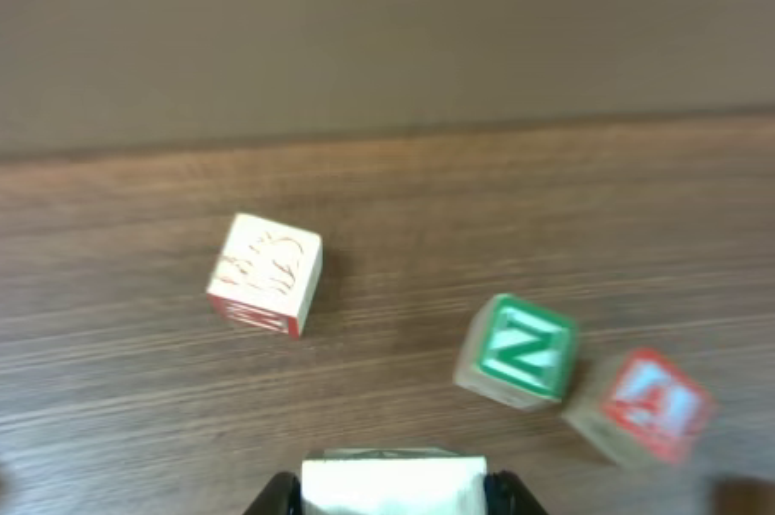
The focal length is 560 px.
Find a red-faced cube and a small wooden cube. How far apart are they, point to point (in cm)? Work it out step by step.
Red-faced cube: pixel (642, 410), depth ≈ 17.3 cm
Small wooden cube: pixel (518, 358), depth ≈ 17.1 cm
Difference in the image plane ≈ 4.3 cm
Depth difference = 17.3 - 17.1 = 0.2 cm
Straight-line distance = sqrt(difference in the image plane^2 + depth difference^2) = sqrt(4.3^2 + 0.2^2) = 4.3 cm
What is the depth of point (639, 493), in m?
0.194
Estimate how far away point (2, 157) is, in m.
0.200
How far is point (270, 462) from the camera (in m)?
0.182
